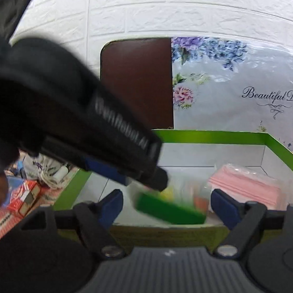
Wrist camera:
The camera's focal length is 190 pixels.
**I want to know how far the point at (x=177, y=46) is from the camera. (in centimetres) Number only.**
36.7

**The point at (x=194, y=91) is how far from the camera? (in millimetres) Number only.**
390

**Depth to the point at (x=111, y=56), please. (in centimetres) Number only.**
40.5

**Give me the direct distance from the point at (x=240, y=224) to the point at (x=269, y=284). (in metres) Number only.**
0.036

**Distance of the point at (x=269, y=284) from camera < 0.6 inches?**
nope

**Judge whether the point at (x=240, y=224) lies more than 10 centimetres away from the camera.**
nope

